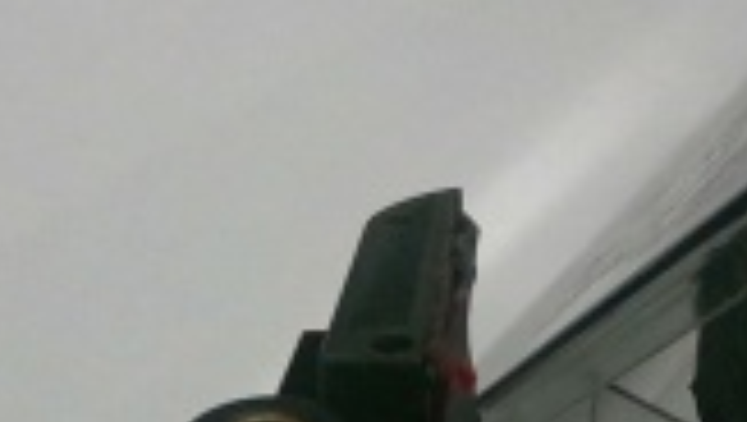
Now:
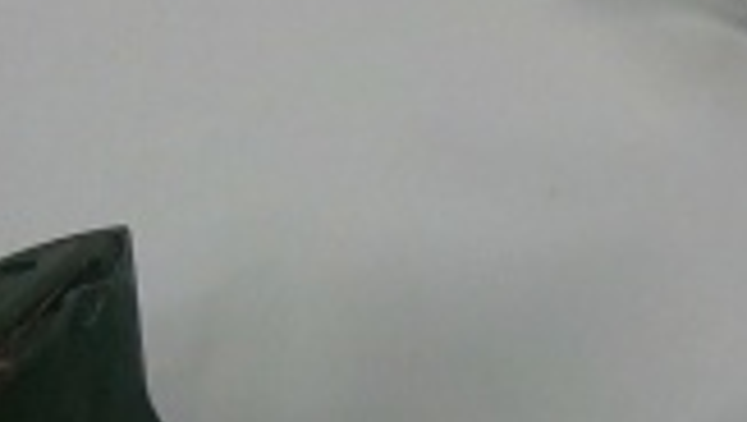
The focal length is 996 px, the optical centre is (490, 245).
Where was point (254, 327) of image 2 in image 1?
out of view
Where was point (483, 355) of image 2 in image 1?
out of view
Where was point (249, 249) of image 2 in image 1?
out of view
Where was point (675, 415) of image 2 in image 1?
out of view
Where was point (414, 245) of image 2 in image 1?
out of view
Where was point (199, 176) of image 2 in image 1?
out of view
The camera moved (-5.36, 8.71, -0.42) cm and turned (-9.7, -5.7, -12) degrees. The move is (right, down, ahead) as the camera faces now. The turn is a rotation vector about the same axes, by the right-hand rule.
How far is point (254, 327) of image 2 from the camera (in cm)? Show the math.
Same point in image 1: out of view, so can't triangulate
Estimated depth ≈ 13.0 cm
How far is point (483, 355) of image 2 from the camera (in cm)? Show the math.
Same point in image 1: out of view, so can't triangulate
Estimated depth ≈ 13.2 cm
